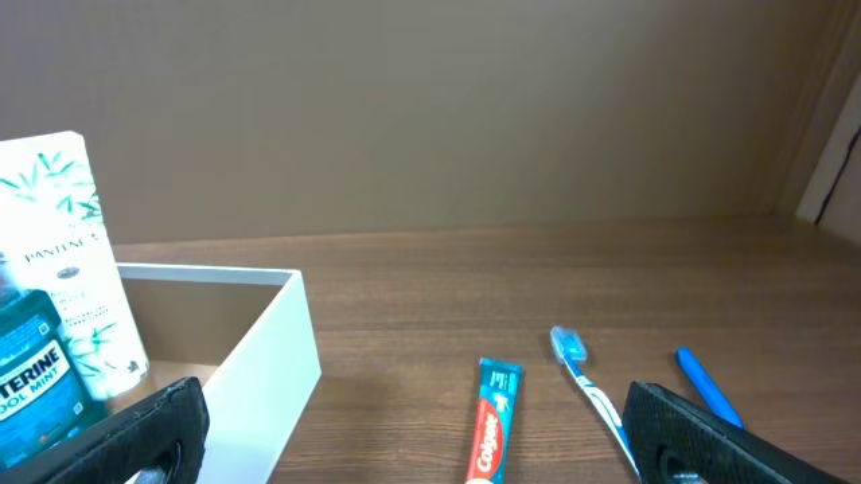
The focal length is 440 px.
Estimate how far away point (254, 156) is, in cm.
57.9
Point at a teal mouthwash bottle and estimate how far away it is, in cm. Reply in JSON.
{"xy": [49, 409], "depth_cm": 26.3}
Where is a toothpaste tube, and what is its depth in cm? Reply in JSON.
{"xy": [501, 374], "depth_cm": 34.8}
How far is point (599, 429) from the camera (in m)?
0.309
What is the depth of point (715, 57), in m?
0.536
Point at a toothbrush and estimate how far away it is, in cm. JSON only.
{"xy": [569, 348], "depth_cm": 37.2}
